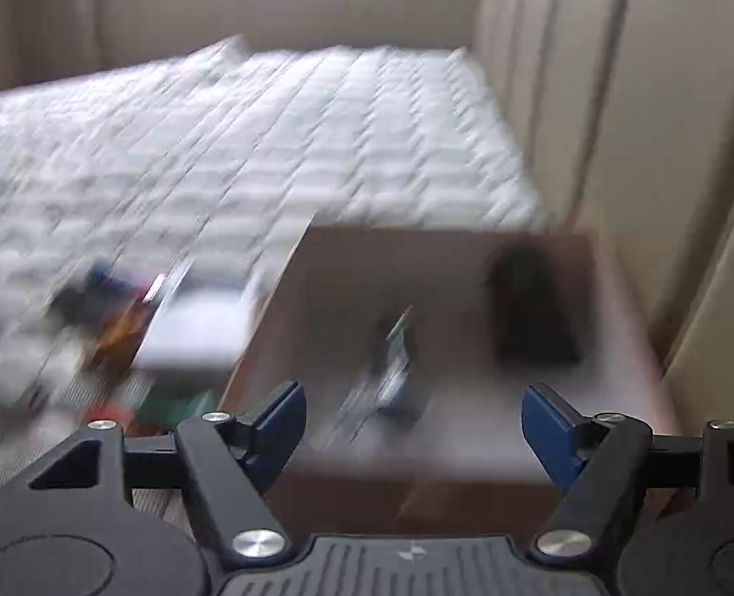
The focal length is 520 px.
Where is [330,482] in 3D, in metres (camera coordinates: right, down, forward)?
(-0.016, 0.075, 0.203)

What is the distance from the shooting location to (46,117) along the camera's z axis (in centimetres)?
94.3

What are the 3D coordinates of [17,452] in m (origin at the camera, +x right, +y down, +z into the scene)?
(-0.225, 0.101, 0.266)

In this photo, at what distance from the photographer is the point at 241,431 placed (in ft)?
0.332

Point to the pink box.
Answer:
(440, 466)

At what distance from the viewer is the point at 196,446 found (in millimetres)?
85

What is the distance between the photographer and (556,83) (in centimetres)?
44.1

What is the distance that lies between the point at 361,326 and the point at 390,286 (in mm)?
36

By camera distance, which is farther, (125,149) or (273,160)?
(125,149)

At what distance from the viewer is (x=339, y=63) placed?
1.065 metres

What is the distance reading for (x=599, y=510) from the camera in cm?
6.2

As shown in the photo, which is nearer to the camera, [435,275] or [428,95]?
[435,275]

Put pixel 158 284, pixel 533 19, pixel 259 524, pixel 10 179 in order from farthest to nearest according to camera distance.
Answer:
pixel 10 179, pixel 533 19, pixel 158 284, pixel 259 524

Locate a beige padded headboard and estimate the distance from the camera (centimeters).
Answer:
[717,78], 17.9 centimeters

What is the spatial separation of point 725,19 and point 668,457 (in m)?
0.207

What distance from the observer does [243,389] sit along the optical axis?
23.3 cm

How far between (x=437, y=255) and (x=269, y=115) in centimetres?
53.4

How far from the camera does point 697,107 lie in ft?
0.656

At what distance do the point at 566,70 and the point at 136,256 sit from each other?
0.431 m
